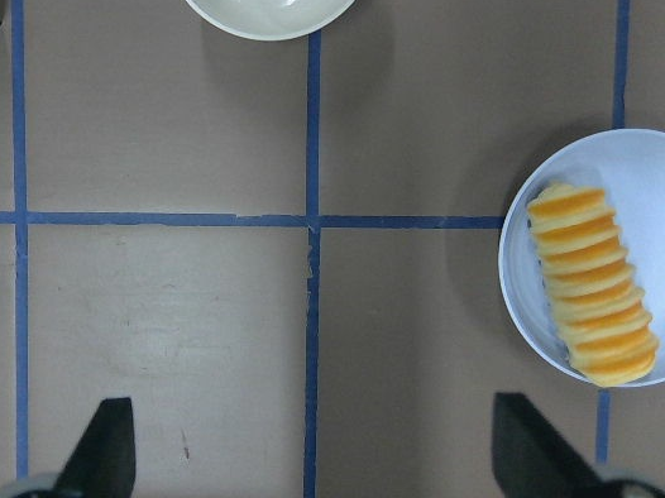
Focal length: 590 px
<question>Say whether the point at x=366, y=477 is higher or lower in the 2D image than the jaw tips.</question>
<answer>Lower.</answer>
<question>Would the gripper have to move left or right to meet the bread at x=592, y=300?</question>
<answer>Right.</answer>
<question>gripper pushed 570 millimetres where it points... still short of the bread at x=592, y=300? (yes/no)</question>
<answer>No.</answer>
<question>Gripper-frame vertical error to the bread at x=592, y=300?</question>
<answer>Down by 49 millimetres.</answer>
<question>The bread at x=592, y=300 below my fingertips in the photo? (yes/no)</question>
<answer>No.</answer>
